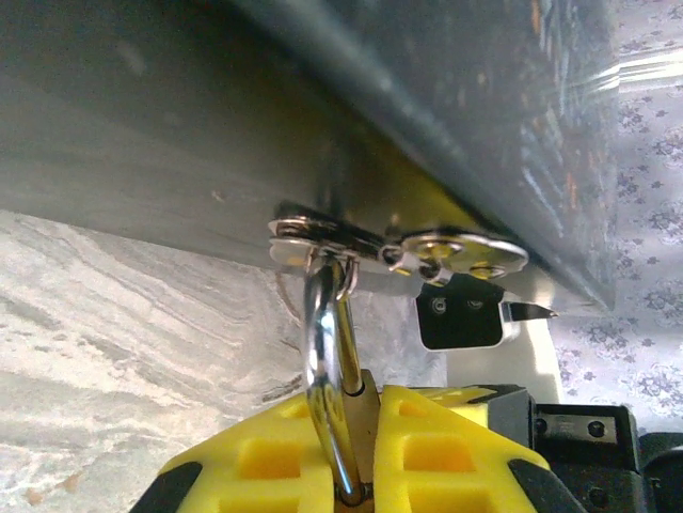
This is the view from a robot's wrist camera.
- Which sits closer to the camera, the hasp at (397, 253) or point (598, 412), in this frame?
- The hasp at (397, 253)
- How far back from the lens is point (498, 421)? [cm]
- 12.3 cm
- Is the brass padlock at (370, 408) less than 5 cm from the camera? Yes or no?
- No
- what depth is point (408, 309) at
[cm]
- 25.5 cm
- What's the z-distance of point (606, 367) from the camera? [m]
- 0.579 m
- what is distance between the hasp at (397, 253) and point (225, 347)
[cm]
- 9.4 cm
